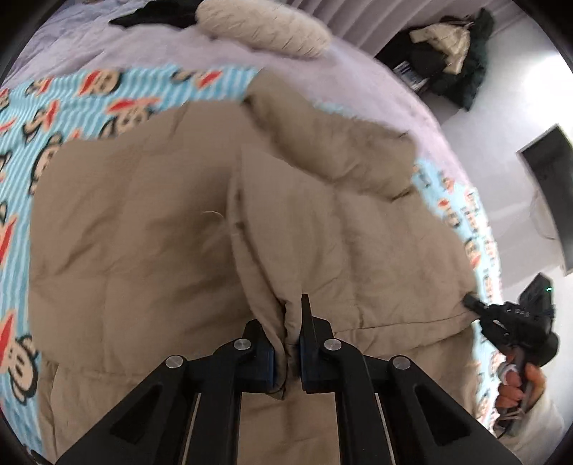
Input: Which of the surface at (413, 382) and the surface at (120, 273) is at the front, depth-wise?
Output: The surface at (413, 382).
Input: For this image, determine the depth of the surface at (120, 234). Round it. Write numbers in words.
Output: Eleven centimetres.
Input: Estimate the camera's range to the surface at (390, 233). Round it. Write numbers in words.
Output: Twenty centimetres.
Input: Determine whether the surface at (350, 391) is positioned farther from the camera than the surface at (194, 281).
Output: No.
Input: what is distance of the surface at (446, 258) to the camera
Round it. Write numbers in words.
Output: Twenty-four centimetres.
